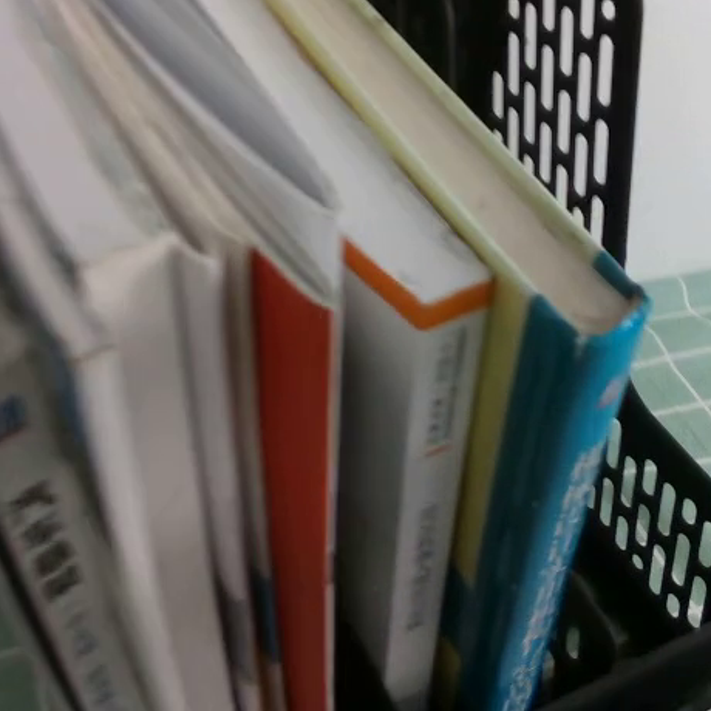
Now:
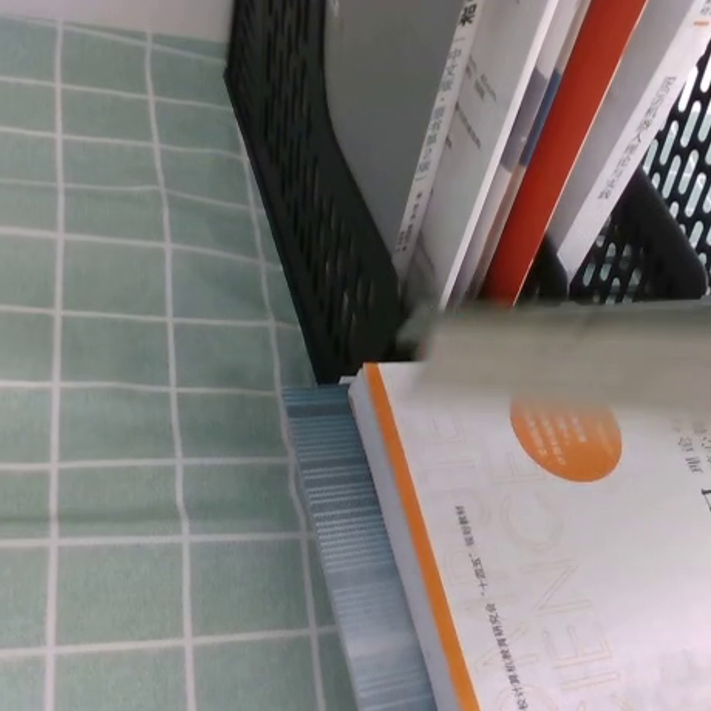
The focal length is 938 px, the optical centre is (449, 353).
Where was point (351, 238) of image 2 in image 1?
out of view
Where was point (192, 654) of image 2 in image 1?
out of view
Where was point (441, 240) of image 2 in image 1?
out of view
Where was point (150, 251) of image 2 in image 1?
out of view
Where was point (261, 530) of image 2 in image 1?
out of view
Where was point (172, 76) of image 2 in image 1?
out of view
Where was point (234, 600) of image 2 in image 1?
out of view
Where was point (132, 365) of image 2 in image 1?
out of view
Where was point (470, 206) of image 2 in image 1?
out of view
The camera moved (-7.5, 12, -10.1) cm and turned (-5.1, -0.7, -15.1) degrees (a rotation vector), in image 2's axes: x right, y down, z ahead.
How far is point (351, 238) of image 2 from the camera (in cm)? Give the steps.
In image 1: out of view, so can't triangulate
Depth ≈ 41.7 cm
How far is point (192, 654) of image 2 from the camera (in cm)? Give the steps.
In image 1: out of view, so can't triangulate
Depth ≈ 36.8 cm
